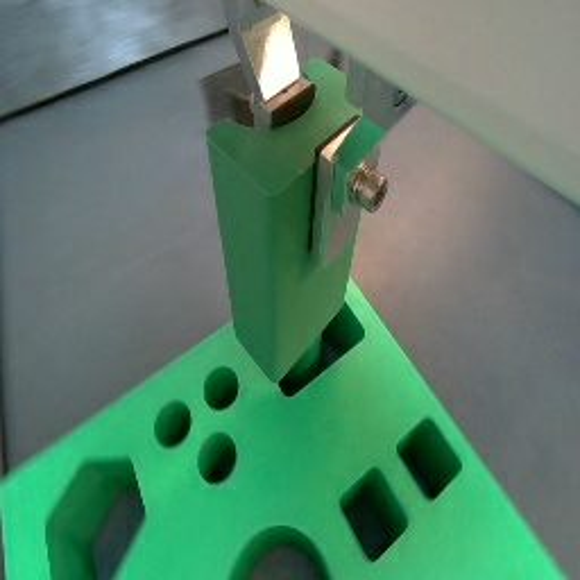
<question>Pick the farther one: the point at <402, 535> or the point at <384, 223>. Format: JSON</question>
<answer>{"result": "point at <384, 223>"}</answer>
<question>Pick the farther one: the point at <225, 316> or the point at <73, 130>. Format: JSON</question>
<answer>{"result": "point at <73, 130>"}</answer>
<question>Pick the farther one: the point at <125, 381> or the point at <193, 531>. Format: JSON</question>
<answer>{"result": "point at <125, 381>"}</answer>
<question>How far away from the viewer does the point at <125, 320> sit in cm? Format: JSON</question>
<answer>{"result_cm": 30.1}</answer>
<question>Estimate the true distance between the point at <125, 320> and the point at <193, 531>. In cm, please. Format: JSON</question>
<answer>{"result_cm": 16.6}</answer>
